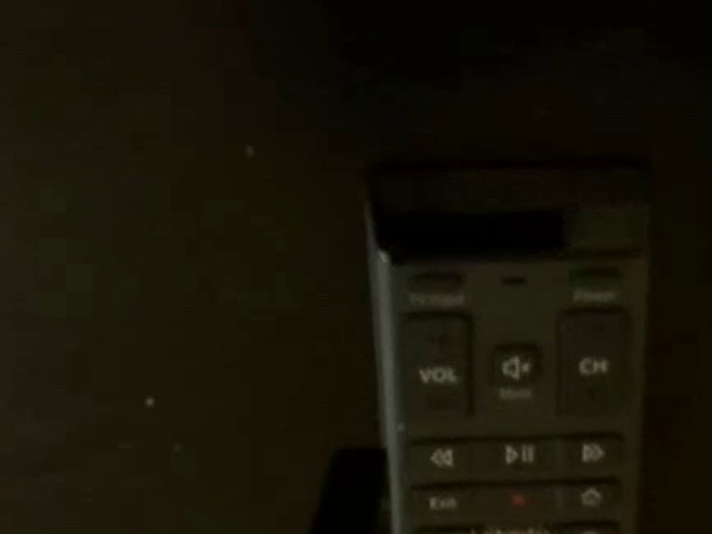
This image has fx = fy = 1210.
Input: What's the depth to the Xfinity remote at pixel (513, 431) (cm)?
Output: Estimated at 20 centimetres.
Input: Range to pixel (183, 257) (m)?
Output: Roughly 0.21 metres.
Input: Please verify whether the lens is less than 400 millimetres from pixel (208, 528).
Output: yes
